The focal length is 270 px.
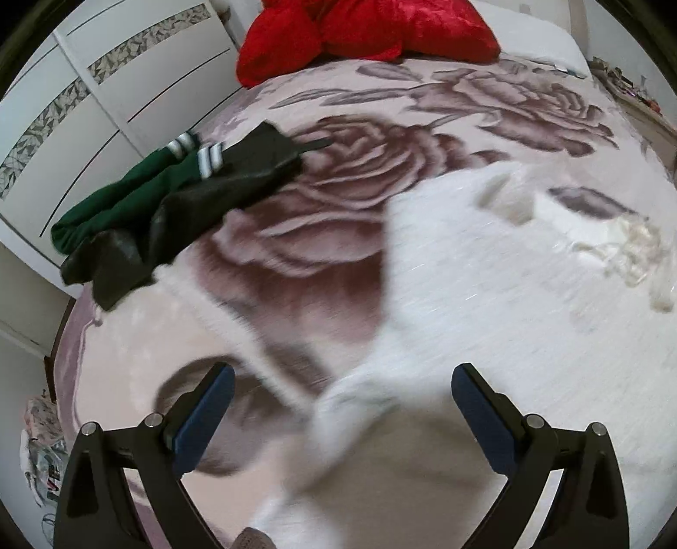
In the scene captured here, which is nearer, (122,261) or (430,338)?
(430,338)

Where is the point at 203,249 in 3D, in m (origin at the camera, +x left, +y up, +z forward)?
(0.222, 0.044, 0.394)

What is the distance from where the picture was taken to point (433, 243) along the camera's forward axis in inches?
10.21

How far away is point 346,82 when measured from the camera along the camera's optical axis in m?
0.67

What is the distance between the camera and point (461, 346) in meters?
0.21

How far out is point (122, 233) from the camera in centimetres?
35.0

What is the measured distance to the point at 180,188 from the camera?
384mm

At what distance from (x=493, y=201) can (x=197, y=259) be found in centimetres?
43.0

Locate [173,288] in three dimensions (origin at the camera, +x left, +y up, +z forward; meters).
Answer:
(0.270, -0.020, 0.371)

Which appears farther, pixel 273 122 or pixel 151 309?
pixel 273 122

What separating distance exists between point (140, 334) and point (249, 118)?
708 mm

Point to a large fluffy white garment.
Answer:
[504, 269]

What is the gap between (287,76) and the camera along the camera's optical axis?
2.889 ft

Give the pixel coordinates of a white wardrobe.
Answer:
[78, 87]

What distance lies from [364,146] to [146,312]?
0.49 meters

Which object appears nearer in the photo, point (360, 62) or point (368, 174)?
point (368, 174)

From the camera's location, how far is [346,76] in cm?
70.5

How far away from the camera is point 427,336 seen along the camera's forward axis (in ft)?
0.73

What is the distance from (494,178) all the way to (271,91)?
3.063 feet
